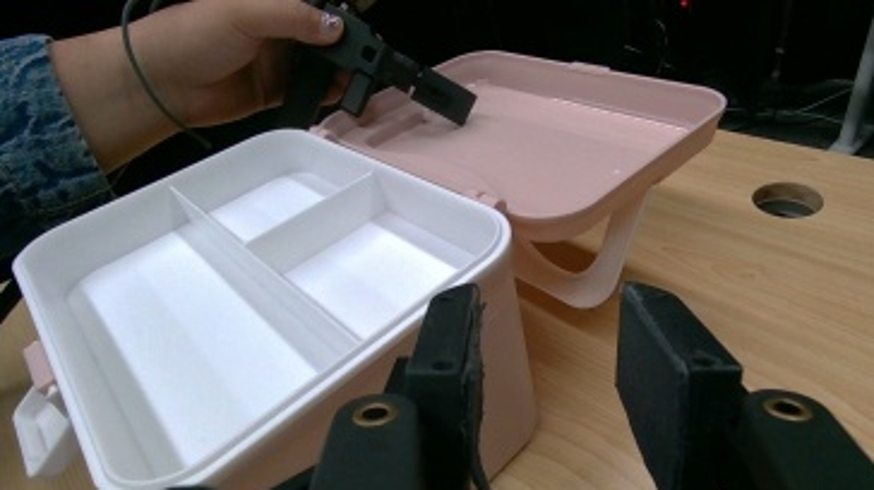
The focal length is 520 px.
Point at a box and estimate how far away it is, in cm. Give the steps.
Location: (226, 294)
Edge pixels: (34, 317), (628, 245)
Apparent size = √((628 − 34)² + (317 − 245)²) = 598 px
Physical size ≈ 27.0 cm
Distance from the camera = focal length × physical size / apparent size = 520 × 27.0 / 598 = 23.5 cm
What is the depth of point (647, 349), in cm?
8.4
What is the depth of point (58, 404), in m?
0.184
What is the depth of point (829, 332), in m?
0.304
